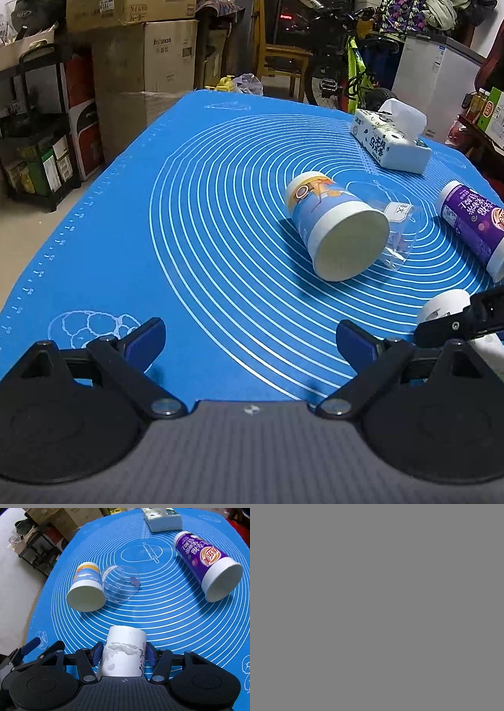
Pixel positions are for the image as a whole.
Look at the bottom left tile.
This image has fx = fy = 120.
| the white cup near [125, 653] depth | 0.109 m. |
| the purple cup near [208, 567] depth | 0.109 m. |
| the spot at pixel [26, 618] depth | 0.957 m. |
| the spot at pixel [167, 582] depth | 0.188 m. |
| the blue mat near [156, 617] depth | 0.176 m. |
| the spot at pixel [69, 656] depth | 0.090 m. |
